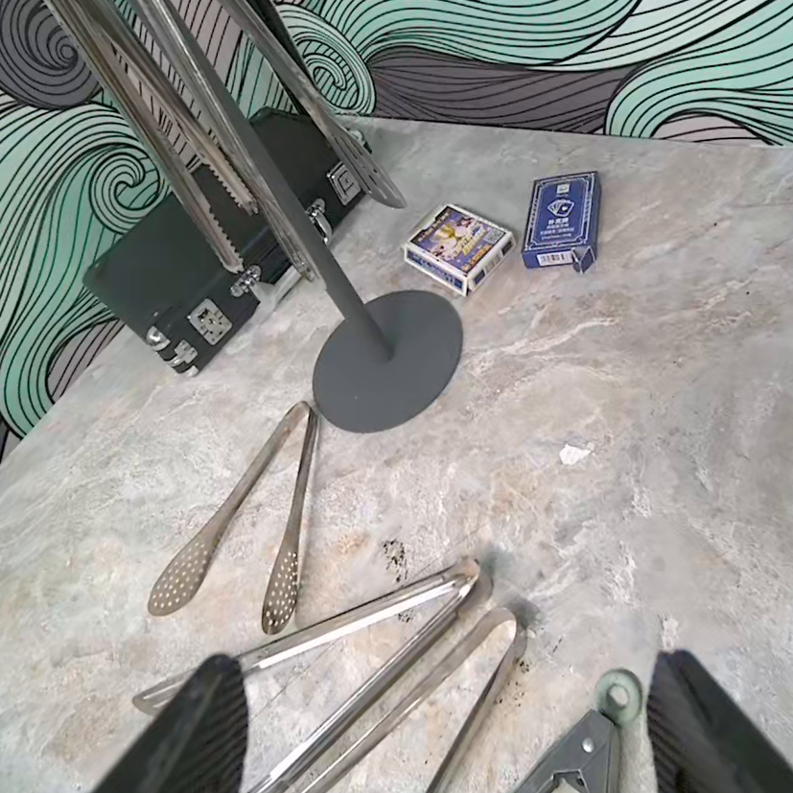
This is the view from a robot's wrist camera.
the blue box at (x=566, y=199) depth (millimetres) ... 593
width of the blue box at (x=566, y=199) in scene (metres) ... 0.063
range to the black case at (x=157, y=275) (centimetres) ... 68.1
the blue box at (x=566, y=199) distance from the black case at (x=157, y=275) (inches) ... 16.8
